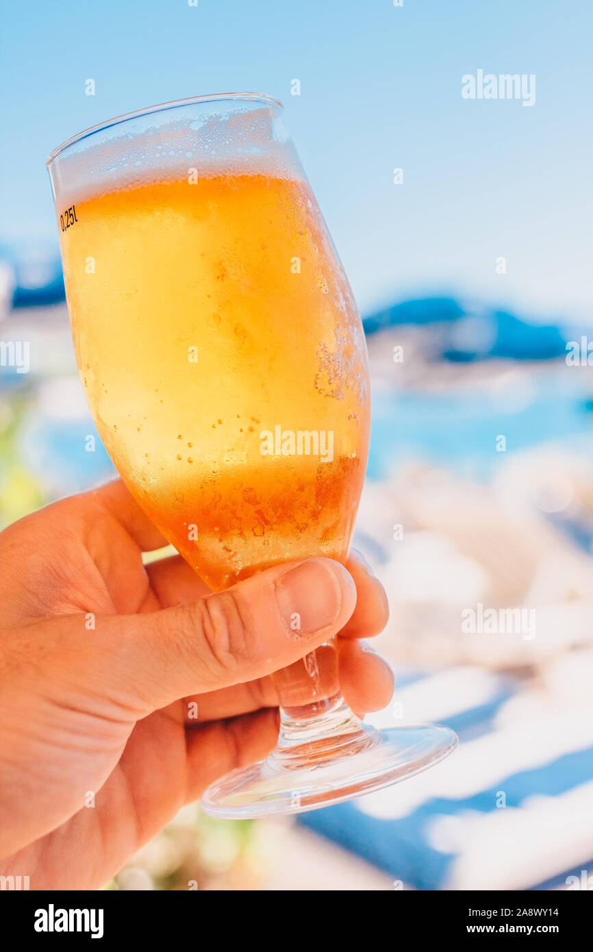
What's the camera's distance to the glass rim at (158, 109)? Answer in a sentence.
The picture puts the glass rim at (158, 109) at a depth of 32.7 cm.
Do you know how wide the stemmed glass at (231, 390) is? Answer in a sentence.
In reality, the stemmed glass at (231, 390) is 6.5 cm wide.
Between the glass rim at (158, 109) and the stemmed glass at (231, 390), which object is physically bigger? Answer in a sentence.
Of the stemmed glass at (231, 390) and the glass rim at (158, 109), the object with the longer maximum extent is the stemmed glass.
